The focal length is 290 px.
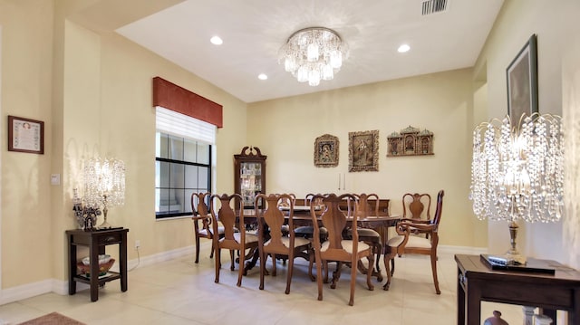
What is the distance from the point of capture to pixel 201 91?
5.36m

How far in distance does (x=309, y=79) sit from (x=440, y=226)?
3.40m

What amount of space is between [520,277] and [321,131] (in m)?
4.77

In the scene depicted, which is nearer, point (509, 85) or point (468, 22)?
point (509, 85)

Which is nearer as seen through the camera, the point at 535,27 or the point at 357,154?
the point at 535,27

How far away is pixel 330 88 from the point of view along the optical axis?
19.5 ft

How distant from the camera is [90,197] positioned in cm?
309

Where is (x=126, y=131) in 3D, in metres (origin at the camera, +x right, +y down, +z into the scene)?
(-2.19, -0.41, 3.95)

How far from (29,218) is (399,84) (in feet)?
18.5

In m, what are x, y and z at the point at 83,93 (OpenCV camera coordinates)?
(-2.27, -0.76, 3.25)

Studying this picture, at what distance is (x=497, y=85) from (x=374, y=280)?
2680 mm

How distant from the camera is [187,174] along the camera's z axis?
5.18 meters

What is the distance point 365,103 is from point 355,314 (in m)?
4.12

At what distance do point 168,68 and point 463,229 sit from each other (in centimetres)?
549

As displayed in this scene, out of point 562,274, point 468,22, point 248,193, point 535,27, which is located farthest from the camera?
point 248,193

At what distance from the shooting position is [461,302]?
1890 mm

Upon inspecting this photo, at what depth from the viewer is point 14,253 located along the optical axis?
2.81m

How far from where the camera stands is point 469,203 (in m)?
4.89

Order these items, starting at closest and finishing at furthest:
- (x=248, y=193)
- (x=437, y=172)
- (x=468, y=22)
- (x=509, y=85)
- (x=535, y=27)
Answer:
(x=535, y=27), (x=509, y=85), (x=468, y=22), (x=437, y=172), (x=248, y=193)

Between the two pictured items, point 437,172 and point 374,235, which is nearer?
point 374,235

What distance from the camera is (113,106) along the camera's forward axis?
3793mm

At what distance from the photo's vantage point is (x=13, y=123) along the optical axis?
281cm

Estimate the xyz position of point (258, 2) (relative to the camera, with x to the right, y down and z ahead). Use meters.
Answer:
(-0.34, -1.75, 3.21)
